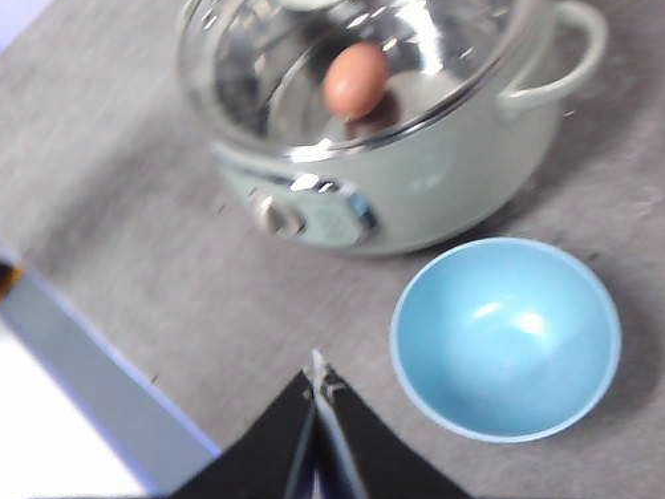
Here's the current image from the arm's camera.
* **direct distance the point at [487, 278]–the egg at [356, 80]:** 16 cm
* **depth at the egg at [356, 80]:** 42 cm
* **depth reading for the point at [554, 437]:** 35 cm
* **nearer to lens (the point at [487, 278] / the point at [86, 473]):** The point at [487, 278]
* **the point at [450, 260] depth (from camera):** 37 cm
* **the point at [651, 321] depth value:** 36 cm
* **farther one between the point at [16, 163] and the point at [491, 477]:** The point at [16, 163]
